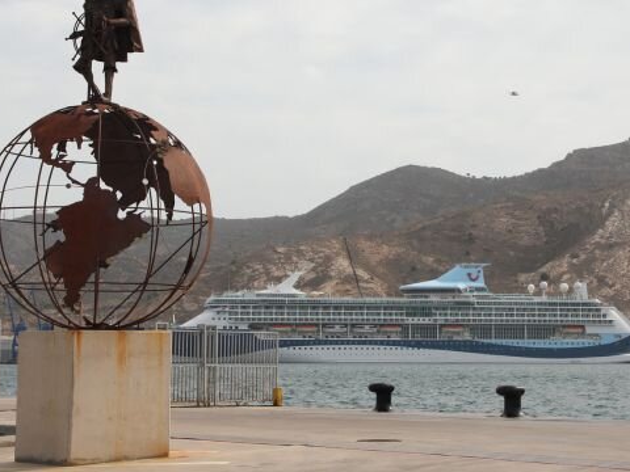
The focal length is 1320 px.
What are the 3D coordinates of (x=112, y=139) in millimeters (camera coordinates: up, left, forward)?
(936, 1968, 12820)

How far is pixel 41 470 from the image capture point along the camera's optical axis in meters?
11.7

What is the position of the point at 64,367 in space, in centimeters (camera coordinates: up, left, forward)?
(-119, 226, 1193)

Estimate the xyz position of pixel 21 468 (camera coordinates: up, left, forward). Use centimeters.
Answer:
(-210, 264, 1189)

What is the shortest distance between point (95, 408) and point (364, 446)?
3230mm

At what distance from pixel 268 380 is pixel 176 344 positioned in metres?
3.42

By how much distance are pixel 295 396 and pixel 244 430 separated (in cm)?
3326

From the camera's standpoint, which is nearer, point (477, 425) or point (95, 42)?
point (95, 42)

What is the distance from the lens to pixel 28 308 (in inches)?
525

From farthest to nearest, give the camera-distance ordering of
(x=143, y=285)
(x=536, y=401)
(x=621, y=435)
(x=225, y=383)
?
(x=536, y=401)
(x=225, y=383)
(x=621, y=435)
(x=143, y=285)

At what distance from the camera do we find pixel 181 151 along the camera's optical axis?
12.9 meters

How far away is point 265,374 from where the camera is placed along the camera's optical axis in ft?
84.5

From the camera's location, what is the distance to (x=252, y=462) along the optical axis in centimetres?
1221

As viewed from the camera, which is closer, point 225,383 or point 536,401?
point 225,383

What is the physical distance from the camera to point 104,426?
39.7ft

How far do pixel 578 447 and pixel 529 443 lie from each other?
673 millimetres

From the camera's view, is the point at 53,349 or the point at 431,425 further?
the point at 431,425

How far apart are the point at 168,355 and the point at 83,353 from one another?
3.33 ft

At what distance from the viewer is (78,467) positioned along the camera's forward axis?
38.7 ft

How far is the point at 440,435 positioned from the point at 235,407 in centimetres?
830

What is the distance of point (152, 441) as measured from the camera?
41.1 ft

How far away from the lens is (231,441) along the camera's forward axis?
586 inches

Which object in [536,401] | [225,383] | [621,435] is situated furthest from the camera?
[536,401]
